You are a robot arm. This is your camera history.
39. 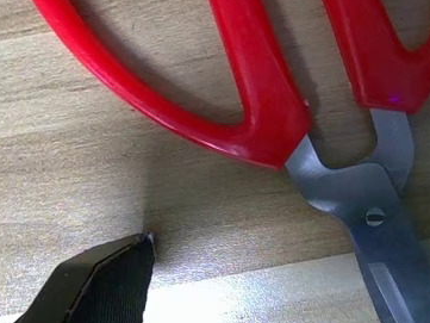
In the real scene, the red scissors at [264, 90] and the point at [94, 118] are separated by 36 mm, point to point.
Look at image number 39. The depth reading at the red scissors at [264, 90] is 96 mm.
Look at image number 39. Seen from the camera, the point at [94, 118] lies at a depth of 104 mm.
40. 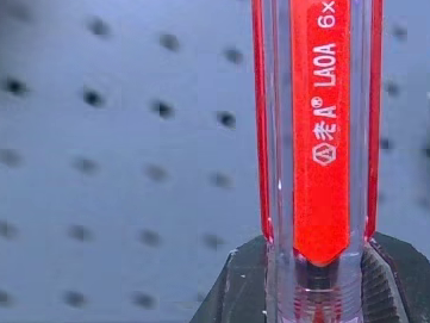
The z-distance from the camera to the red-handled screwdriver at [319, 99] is 87 mm.
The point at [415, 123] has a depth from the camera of 216 mm.
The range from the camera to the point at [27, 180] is 185 mm.
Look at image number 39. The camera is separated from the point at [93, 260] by 80 mm.
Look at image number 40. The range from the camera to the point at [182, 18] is 198 mm.
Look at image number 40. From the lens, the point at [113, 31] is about 192 mm away.
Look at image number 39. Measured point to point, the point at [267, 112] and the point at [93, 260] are 44 mm apart.
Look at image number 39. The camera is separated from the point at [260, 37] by 95 mm.
